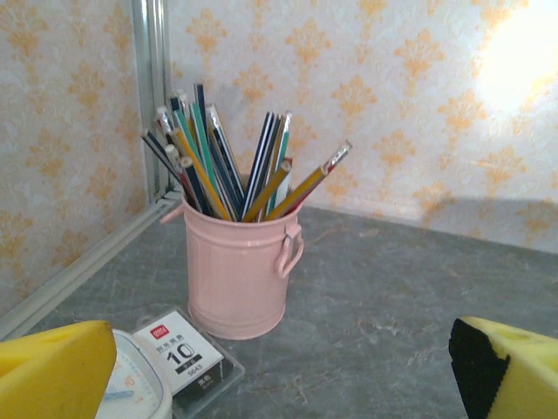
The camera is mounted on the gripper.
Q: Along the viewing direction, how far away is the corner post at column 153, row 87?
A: 49.4cm
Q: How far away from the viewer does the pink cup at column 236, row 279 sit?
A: 25.8cm
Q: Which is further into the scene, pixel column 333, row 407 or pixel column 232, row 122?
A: Pixel column 232, row 122
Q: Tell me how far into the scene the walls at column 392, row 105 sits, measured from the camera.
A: 45.9cm
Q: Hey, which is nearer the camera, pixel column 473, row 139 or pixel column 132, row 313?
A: Pixel column 132, row 313
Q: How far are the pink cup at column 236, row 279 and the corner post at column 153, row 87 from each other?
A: 36.0cm
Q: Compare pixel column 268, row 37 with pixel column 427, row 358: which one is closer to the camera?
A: Pixel column 427, row 358
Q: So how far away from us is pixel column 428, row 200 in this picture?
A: 50.4cm
